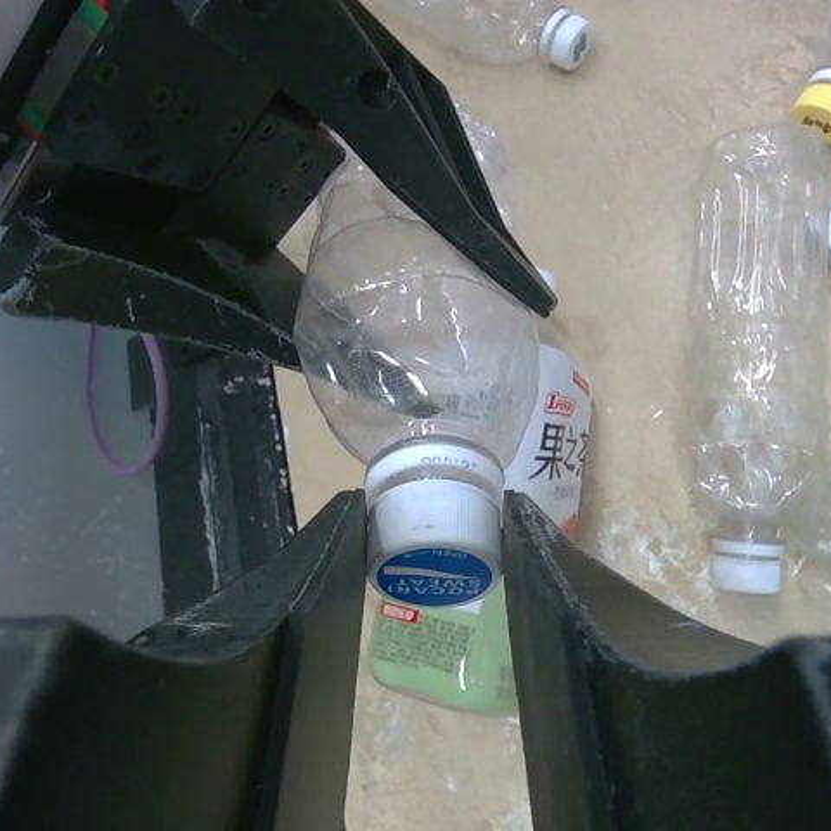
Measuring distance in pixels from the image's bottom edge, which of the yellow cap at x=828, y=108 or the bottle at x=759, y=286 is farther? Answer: the yellow cap
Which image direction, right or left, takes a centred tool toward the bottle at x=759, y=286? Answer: right
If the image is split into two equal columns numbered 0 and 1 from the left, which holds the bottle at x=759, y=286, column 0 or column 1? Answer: column 1
